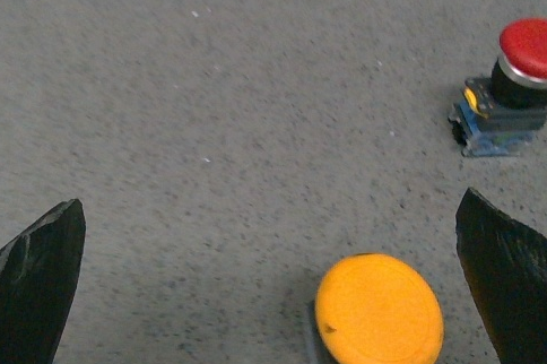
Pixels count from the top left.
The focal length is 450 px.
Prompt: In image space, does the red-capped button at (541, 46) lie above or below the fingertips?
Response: Above

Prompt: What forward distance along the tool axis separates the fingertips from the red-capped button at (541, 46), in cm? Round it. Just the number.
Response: 11

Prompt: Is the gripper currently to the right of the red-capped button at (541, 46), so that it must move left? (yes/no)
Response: No

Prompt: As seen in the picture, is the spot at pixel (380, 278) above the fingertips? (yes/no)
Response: No

